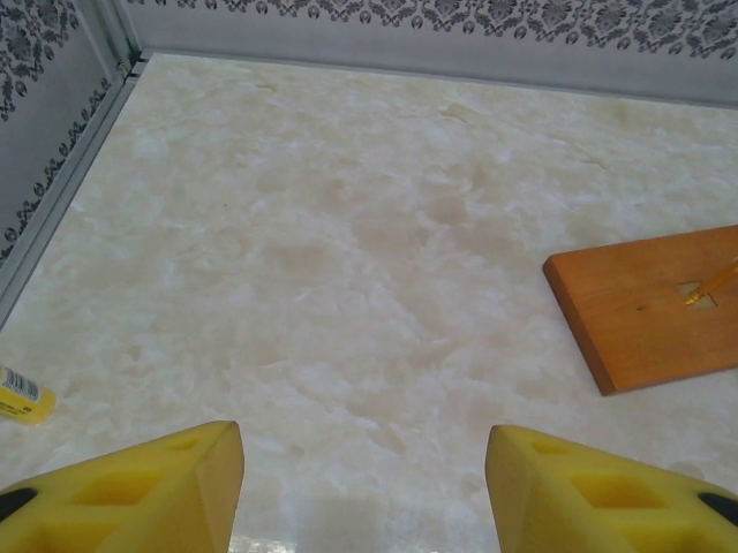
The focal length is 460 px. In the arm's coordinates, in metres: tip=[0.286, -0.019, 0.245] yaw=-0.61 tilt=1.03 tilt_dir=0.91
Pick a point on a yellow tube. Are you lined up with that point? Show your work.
Yellow tube: pixel (27, 402)
Spot straight below the gripper: (334, 529)
Error right in the picture ≈ -0.207 m
Error up in the picture ≈ 0.070 m
Picture right, in the arm's axes = (cos(yaw), sin(yaw)) = (cos(-0.61), sin(-0.61)) = (0.820, -0.573)
Picture up, in the arm's axes = (-sin(yaw), cos(yaw)) = (0.573, 0.820)
Move = error right * picture right + error up * picture up = -0.207 * (0.820, -0.573) + 0.070 * (0.573, 0.820) = (-0.130, 0.176) m
New position = tip + move = (0.286, -0.019) + (-0.130, 0.176) = (0.156, 0.157) m
Distance to move = sqrt((-0.130)^2 + 0.176^2) = 0.219 m
Lined up (within 0.02 m)? 0.219 >= 0.02, so no
